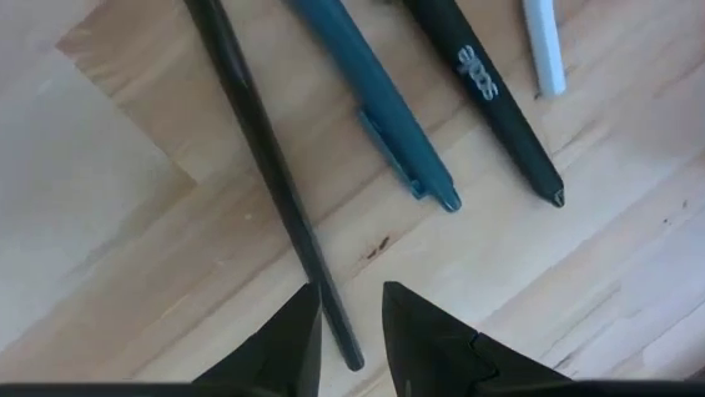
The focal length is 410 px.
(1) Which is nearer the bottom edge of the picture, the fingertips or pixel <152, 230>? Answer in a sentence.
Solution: The fingertips are closer to the bottom edge than pixel <152, 230>.
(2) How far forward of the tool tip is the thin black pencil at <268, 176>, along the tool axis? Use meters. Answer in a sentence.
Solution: The thin black pencil at <268, 176> lies ahead of the gripper tips, along the gripper axis, by 0.016 meters.
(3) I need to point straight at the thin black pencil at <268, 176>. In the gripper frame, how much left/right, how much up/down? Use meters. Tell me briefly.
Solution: It's 0.023 meters to the left and 0.029 meters up.
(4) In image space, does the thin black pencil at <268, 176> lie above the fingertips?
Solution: Yes.
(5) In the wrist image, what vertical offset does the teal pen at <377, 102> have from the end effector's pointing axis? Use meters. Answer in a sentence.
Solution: Seen from the wrist camera, the teal pen at <377, 102> sits off the gripper axis vertically, at 0.049 meters up.
